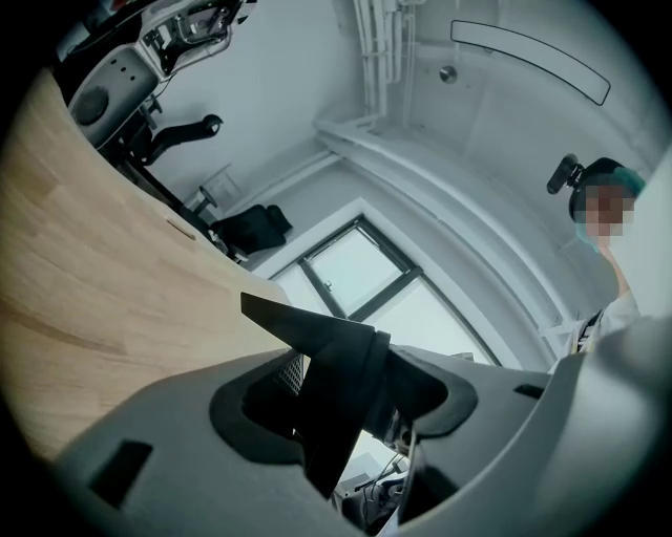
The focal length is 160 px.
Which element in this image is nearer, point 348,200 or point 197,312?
point 197,312

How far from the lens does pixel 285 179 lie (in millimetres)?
1627

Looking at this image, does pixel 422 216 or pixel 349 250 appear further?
pixel 349 250

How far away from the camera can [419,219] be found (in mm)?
1401

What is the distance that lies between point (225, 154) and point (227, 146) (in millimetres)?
97

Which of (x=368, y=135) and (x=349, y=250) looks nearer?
(x=368, y=135)

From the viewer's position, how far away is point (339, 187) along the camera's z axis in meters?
1.73

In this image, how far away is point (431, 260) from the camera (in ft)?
4.15

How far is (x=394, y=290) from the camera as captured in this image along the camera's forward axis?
143.6 cm

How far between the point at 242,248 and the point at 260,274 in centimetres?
39.2

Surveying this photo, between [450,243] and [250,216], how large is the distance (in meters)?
1.88

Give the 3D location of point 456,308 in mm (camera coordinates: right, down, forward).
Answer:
(1105, 379, 1304)

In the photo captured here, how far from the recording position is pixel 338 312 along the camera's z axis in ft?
4.89

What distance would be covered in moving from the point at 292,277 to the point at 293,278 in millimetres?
18

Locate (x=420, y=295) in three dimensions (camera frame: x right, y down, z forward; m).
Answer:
(0.789, 0.256, 1.464)

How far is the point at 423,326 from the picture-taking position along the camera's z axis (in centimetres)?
135.3

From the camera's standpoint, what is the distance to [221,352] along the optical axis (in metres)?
0.26
